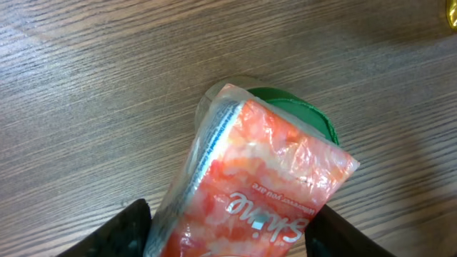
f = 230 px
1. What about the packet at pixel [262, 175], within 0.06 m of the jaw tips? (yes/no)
yes
